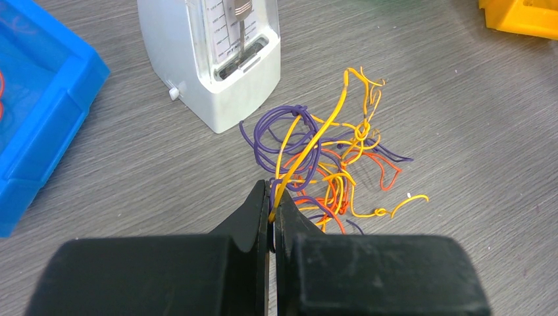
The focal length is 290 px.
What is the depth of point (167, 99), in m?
0.278
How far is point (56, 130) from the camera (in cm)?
21.6
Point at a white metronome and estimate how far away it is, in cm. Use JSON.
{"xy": [212, 39], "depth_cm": 19.2}
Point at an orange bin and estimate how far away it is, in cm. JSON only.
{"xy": [522, 16], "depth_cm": 32.7}
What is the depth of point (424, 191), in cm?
29.3
